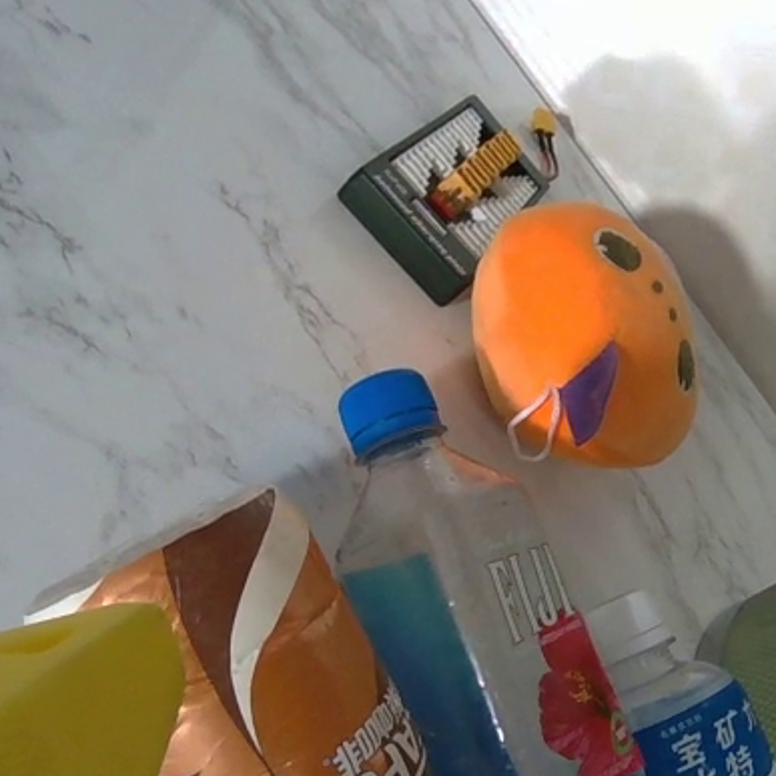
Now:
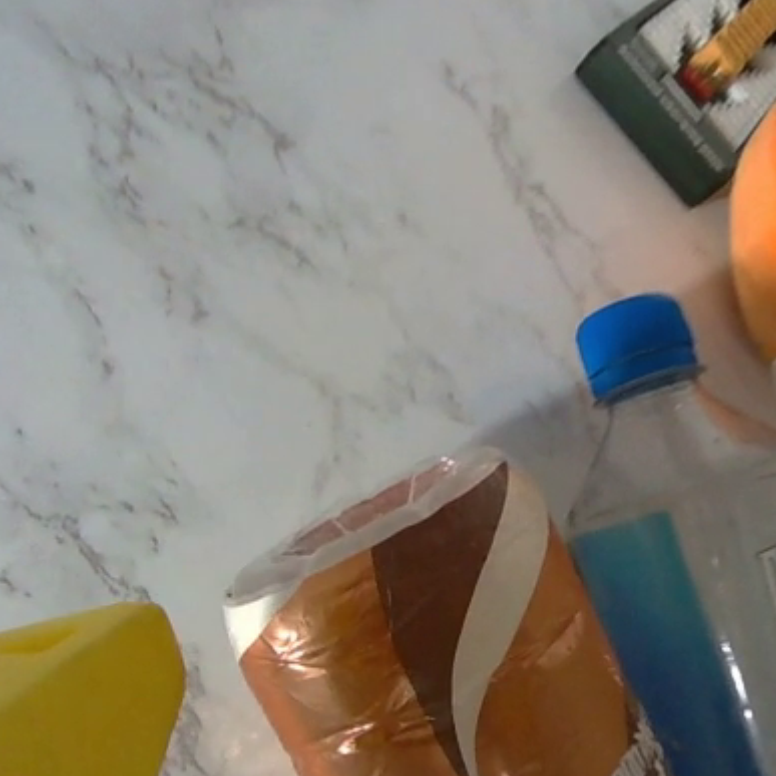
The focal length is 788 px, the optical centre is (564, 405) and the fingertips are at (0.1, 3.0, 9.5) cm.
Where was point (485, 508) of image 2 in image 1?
[255, 517]
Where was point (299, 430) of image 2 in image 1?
[87, 487]
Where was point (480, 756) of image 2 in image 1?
[255, 710]
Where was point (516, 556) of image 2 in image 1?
[281, 554]
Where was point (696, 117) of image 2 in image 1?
[442, 232]
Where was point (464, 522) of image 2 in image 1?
[238, 527]
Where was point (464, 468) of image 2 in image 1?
[238, 494]
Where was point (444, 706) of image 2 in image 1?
[224, 672]
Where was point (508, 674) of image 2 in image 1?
[276, 644]
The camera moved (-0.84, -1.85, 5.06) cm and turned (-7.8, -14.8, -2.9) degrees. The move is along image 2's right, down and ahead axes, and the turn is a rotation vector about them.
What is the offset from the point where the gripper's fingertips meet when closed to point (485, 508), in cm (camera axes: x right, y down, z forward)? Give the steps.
In image 1: (255, 517)
Lens distortion: small
Without the rotation = (255, 517) rotated by (7.8, 14.8, 2.9) degrees = (472, 395)
Disparity in y = 395 − 508 = -113 px
Pixels from centre = 395 − 405 = -10 px
Depth = (focal length × move down − pixels from centre × move ahead) / disparity = (788 × (-1.85) − (-10) × 5.06) / (-113) = (-1457.8 − (-50.6)) / (-113) = -1407.2 / (-113) = 12.5 cm
Right of the camera = (x − centre x) × depth / focal length = (485 − 564) × 12.5 / 788 = -1.3 cm
Down from the camera = (y − centre y) × depth / focal length = (508 − 405) × 12.5 / 788 = 1.6 cm
Offset = (right, down, depth) − fingertips = (-1.3, 1.6, 12.5) − (0.1, 3.0, 9.5) = (-1.4, -1.4, 3.0) cm
Between the fingers? no
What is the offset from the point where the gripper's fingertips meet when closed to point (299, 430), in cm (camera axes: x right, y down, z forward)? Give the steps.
In image 1: (87, 487)
Lens distortion: small
Without the rotation = (87, 487) rotated by (7.8, 14.8, 2.9) degrees = (333, 359)
Disparity in y = 359 − 430 = -71 px
Pixels from centre = 359 − 405 = -46 px
Depth = (focal length × move down − pixels from centre × move ahead) / disparity = (788 × (-1.85) − (-46) × 5.06) / (-71) = (-1457.8 − (-232.76)) / (-71) = -1225.04 / (-71) = 17.3 cm
Right of the camera = (x − centre x) × depth / focal length = (299 − 564) × 17.3 / 788 = -5.8 cm
Down from the camera = (y − centre y) × depth / focal length = (430 − 405) × 17.3 / 788 = 0.5 cm
Offset = (right, down, depth) − fingertips = (-5.8, 0.5, 17.3) − (0.1, 3.0, 9.5) = (-5.9, -2.5, 7.8) cm
Between the fingers? no
